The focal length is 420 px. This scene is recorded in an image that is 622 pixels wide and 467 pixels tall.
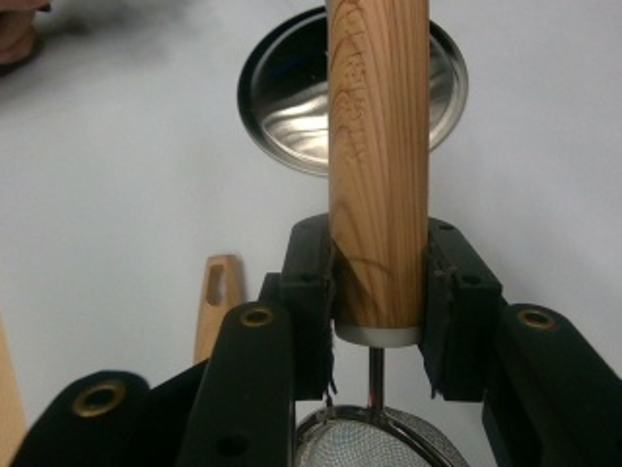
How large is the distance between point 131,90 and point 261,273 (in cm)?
17.1

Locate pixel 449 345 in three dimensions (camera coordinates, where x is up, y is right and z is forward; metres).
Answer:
(-0.020, 0.025, 0.076)

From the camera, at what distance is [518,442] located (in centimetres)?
6.2

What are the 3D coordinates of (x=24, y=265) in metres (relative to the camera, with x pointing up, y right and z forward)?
(-0.019, -0.166, 0.252)

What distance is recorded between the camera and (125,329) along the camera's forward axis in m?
0.227

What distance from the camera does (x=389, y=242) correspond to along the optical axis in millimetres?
88

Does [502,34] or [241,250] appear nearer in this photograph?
[241,250]

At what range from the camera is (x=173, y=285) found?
0.233m

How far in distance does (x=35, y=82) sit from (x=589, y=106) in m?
0.376

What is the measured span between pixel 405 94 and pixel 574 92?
0.731 feet

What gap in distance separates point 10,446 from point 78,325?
6.1 cm

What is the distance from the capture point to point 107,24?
0.332m

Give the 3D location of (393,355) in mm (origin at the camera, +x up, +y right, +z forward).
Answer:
(-59, 40, 202)

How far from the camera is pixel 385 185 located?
87mm

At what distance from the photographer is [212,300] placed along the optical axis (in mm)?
211

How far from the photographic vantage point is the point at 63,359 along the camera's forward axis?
225 millimetres

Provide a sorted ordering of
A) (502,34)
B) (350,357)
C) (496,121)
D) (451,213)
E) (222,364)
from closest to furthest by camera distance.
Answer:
(222,364), (350,357), (451,213), (496,121), (502,34)

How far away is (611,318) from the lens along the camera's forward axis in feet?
0.637

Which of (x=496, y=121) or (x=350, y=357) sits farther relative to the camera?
(x=496, y=121)

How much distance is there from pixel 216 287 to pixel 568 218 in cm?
18.7

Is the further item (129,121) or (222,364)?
(129,121)

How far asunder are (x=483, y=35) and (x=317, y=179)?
0.502ft

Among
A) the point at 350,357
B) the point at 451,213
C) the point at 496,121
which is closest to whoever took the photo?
the point at 350,357
